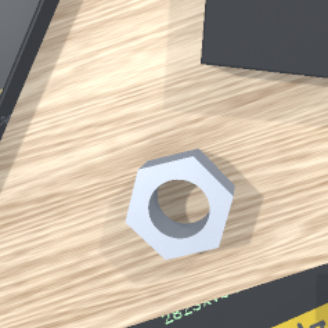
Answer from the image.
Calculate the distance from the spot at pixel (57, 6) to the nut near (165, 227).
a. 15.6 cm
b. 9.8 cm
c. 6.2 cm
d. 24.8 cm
b. 9.8 cm
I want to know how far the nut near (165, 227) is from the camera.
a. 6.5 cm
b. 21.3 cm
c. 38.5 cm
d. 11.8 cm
b. 21.3 cm
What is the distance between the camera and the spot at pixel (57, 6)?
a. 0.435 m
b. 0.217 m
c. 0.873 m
b. 0.217 m
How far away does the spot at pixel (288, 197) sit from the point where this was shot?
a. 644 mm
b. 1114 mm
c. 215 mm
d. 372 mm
c. 215 mm
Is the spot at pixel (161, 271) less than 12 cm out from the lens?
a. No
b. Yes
a. No
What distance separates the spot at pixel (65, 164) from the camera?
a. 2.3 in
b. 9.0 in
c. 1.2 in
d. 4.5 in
b. 9.0 in
